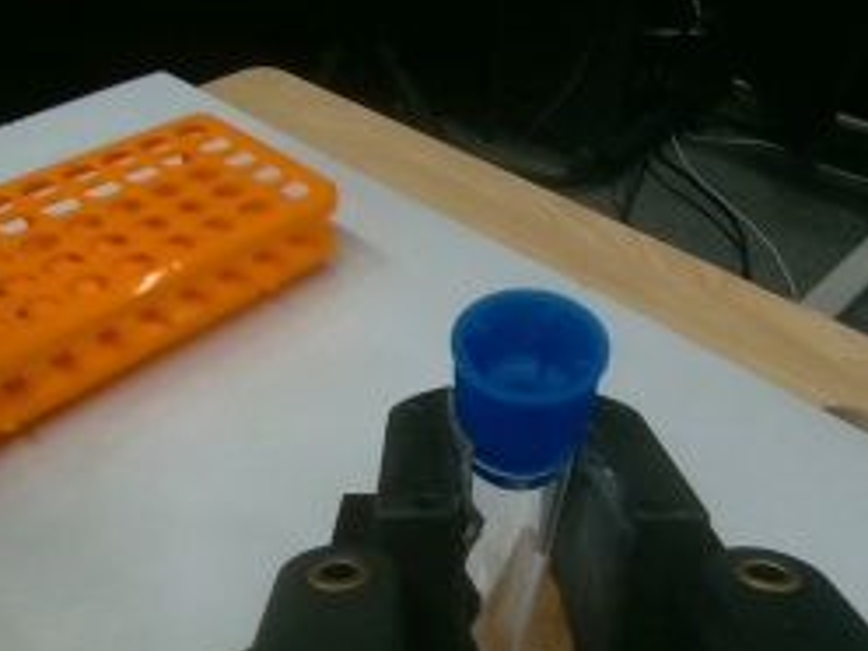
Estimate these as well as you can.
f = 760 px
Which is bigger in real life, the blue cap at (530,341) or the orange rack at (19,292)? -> the orange rack
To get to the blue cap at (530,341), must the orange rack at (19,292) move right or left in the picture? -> right
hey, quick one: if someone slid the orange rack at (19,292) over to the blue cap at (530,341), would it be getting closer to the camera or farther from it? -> closer
